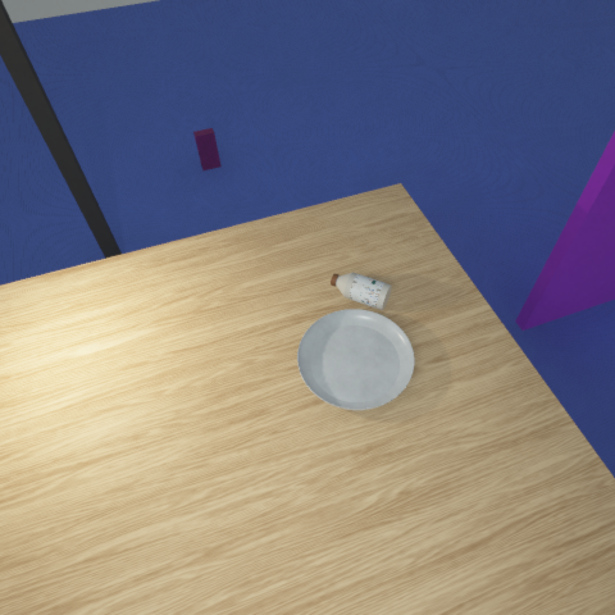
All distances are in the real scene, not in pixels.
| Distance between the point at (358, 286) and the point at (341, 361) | 186 mm |
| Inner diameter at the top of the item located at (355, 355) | 254 mm |
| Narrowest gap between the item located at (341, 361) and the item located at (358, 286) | 18 mm |
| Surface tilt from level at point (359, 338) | 0° |
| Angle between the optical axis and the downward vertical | 37° |
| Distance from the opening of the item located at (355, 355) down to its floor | 26 mm |
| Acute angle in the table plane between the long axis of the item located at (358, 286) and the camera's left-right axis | 26° |
